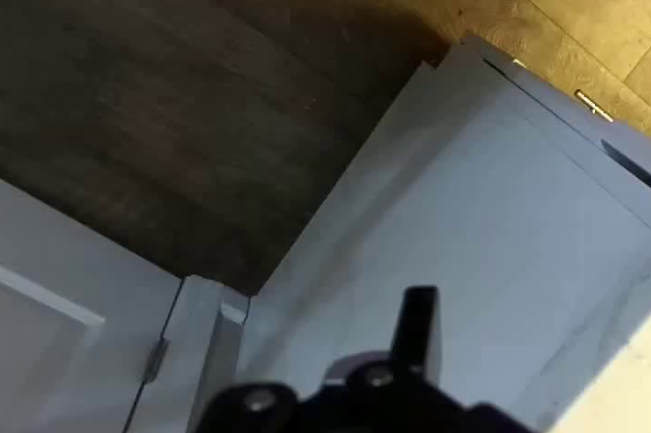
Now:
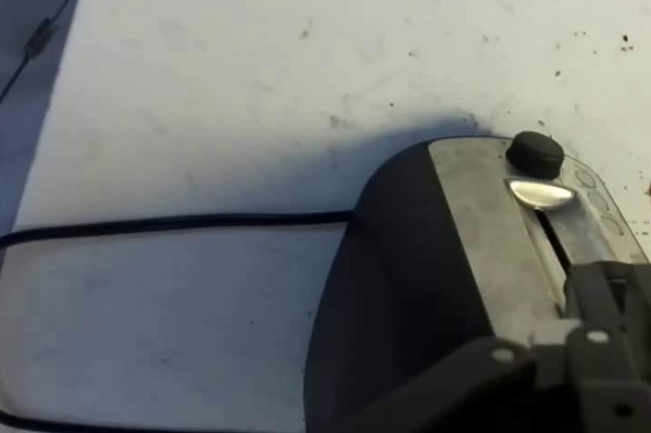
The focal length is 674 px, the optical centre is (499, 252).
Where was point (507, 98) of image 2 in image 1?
out of view
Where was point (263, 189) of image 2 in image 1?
out of view
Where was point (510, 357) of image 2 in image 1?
on the gripper
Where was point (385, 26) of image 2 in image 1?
out of view
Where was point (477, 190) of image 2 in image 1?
out of view
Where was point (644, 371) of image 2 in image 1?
on the gripper
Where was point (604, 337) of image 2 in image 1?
on the gripper
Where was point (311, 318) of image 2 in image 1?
out of view
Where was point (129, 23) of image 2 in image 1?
out of view
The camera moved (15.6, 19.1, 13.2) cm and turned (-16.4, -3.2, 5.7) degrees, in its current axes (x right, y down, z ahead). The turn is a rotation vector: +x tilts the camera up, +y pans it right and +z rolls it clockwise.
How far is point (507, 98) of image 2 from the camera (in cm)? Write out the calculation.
Match in image 1: out of view, so can't triangulate
Depth by eye ≈ 35.7 cm
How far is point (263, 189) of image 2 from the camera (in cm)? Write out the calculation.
Match in image 1: out of view, so can't triangulate
Depth by eye ≈ 35.5 cm
